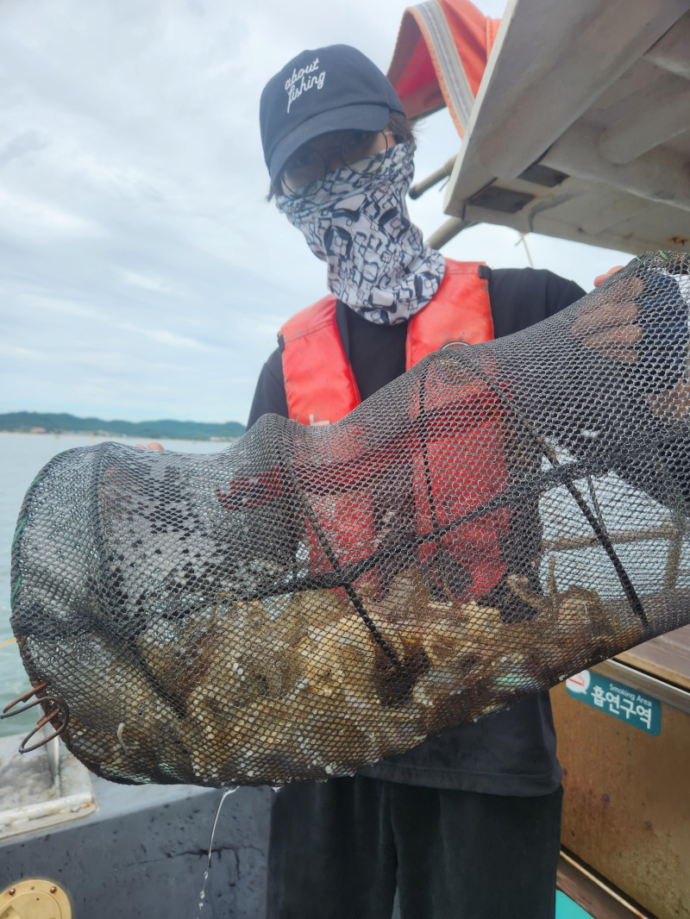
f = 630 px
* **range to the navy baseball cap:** 35.1 inches
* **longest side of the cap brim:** 7.0 inches
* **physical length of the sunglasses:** 6.8 inches
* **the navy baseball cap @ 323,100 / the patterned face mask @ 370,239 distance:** 8.0 inches
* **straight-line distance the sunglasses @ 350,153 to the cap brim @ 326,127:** 2.1 inches
